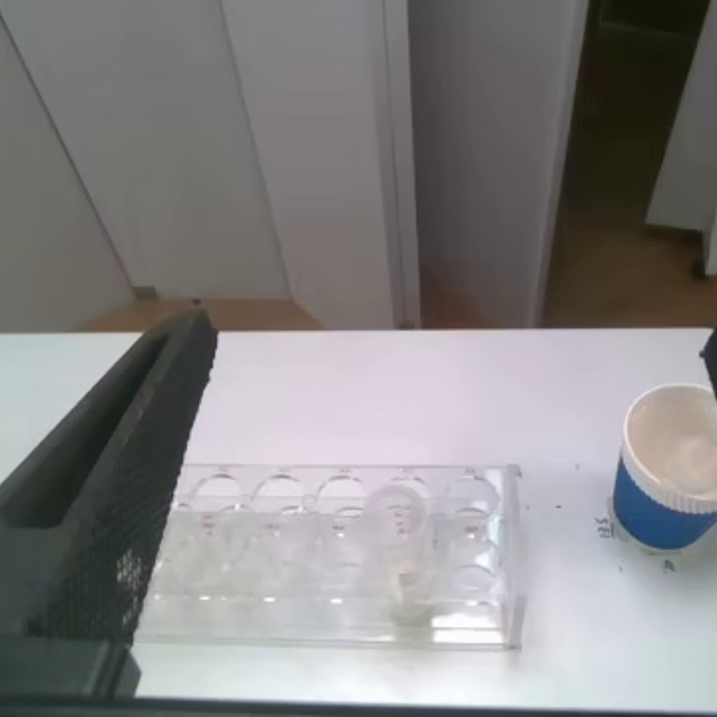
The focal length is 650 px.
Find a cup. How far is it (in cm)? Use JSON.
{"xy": [678, 480], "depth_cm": 34.3}
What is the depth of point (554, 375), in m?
0.501
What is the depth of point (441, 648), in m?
0.379
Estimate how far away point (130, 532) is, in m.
0.088
